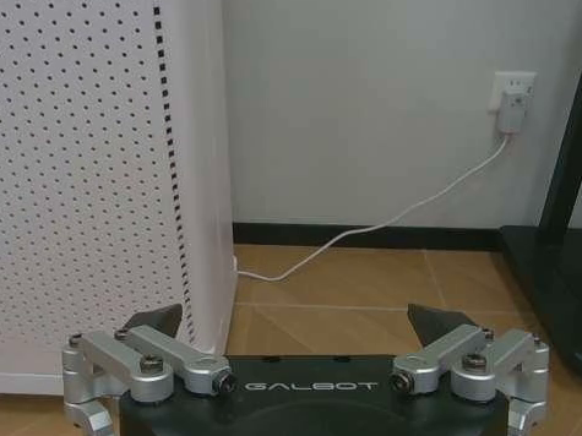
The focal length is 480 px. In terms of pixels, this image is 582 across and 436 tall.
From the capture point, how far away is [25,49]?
1.576ft

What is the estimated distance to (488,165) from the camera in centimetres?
110.3

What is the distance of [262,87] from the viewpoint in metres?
1.034

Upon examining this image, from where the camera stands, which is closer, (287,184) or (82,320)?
(82,320)

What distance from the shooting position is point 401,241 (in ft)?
3.942

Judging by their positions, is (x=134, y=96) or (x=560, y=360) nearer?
(x=134, y=96)

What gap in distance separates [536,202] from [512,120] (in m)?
0.238

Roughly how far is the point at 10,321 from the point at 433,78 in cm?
88.8

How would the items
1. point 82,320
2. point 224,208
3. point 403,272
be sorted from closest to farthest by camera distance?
point 82,320 < point 224,208 < point 403,272

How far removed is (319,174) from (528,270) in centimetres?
48.1

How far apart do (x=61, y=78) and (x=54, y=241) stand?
0.210 m

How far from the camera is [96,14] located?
46.4 cm

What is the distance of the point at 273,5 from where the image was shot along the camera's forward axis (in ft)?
3.121

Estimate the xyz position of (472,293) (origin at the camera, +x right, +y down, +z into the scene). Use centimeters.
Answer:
(39.1, 16.3, 106.2)

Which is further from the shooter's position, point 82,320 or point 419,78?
point 419,78

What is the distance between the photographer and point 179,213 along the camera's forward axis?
1.898 ft

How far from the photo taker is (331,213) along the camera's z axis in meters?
1.179

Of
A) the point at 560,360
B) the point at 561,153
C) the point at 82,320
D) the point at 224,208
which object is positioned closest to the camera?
the point at 82,320

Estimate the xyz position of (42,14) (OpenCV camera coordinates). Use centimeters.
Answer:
(-24.8, -20.4, 46.3)

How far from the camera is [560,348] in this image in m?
0.828

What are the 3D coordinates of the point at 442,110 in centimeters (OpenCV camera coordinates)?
(32.7, -23.1, 104.5)

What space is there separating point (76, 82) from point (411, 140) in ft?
2.510

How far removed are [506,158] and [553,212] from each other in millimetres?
154
